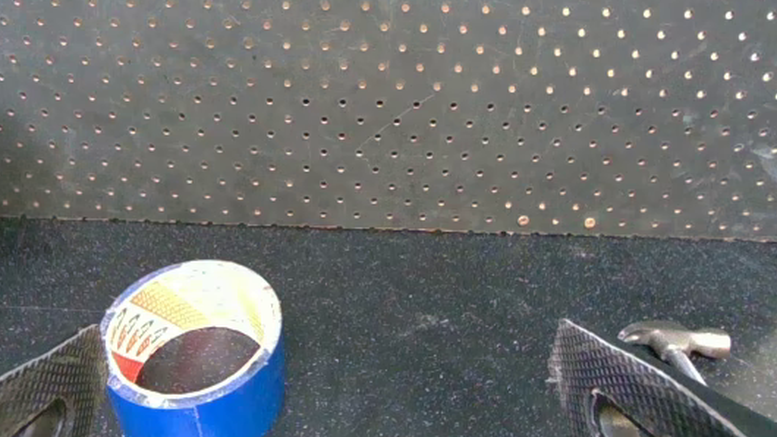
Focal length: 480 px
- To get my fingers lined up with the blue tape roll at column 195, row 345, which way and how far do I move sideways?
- 81 mm to the left.
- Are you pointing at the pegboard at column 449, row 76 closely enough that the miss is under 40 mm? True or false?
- False.
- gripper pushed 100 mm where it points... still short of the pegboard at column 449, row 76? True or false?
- True.
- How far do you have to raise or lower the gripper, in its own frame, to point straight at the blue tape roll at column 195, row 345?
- 145 mm down.
